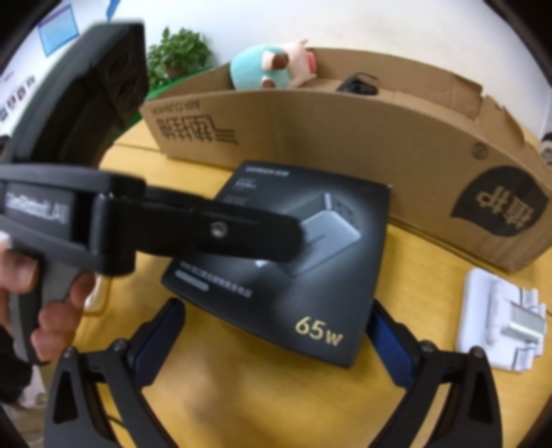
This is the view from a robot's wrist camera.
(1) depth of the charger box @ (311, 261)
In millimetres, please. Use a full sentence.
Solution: From the lens, the charger box @ (311, 261) is about 90 millimeters away.
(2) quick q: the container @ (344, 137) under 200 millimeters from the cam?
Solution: yes
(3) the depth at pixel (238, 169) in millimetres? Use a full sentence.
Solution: By my estimate, pixel (238, 169) is 130 millimeters from the camera.
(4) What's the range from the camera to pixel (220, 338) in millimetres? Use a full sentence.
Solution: In camera coordinates, pixel (220, 338) has a depth of 114 millimeters.
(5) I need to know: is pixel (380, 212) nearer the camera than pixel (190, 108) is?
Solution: yes
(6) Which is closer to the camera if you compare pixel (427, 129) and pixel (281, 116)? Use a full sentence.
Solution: Weighing pixel (427, 129) against pixel (281, 116) for camera distance, the nearer is pixel (427, 129).
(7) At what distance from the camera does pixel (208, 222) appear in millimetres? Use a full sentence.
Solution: In camera coordinates, pixel (208, 222) has a depth of 64 millimeters.
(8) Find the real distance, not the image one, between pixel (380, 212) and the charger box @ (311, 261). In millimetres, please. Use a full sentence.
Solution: Pixel (380, 212) and the charger box @ (311, 261) are 45 millimeters apart.
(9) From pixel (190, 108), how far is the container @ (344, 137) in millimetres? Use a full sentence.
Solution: A string stretched from pixel (190, 108) to the container @ (344, 137) would measure 140 millimeters.
